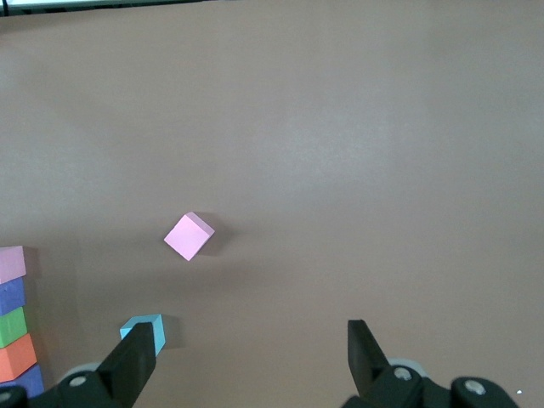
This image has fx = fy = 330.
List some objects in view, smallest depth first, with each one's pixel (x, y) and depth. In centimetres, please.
- pink cube: [190, 233], 58.5 cm
- blue cube: [12, 292], 62.0 cm
- pink cube: [12, 259], 62.3 cm

